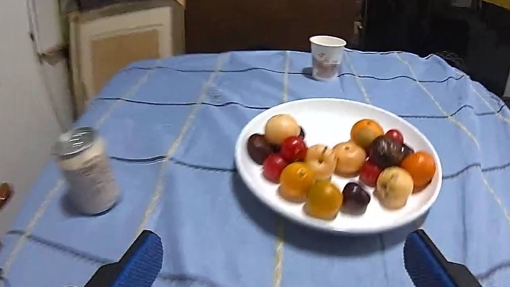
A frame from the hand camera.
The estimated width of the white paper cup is 0.06m.
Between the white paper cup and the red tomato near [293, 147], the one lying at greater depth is the white paper cup.
